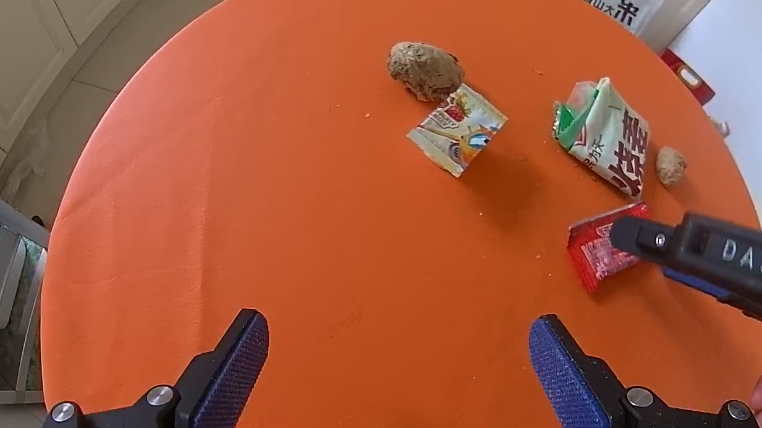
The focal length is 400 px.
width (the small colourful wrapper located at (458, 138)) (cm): 3.6
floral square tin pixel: no floral square tin in view
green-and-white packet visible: yes
